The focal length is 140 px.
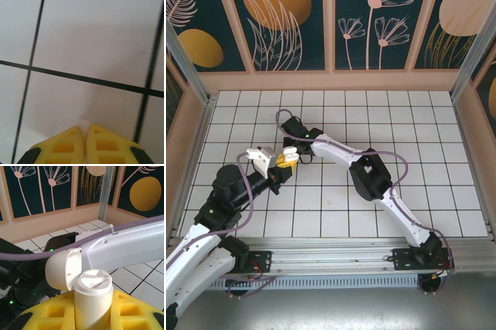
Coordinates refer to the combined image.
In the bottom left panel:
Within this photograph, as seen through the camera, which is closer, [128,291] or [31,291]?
[31,291]

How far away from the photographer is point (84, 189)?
77.6cm

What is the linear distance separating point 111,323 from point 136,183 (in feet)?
2.761

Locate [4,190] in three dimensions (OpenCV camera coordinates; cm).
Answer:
(-29.0, -21.5, 51.6)

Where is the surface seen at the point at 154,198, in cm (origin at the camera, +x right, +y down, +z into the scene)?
(38.6, -26.3, 69.9)

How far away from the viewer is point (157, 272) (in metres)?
0.533

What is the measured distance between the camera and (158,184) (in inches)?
26.11

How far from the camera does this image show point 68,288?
7.3 centimetres

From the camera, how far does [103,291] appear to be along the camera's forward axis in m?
0.066

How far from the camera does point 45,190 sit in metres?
0.625

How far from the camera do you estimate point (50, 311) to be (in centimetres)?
7.1

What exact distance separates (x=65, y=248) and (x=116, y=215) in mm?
794

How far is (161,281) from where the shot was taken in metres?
0.490

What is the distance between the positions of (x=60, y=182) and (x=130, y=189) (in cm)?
40.7

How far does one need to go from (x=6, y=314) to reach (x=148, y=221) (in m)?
0.296

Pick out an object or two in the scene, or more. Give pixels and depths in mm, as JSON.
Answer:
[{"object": "white charging case", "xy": [92, 302], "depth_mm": 65}]

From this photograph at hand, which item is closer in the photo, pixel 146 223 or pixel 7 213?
pixel 146 223
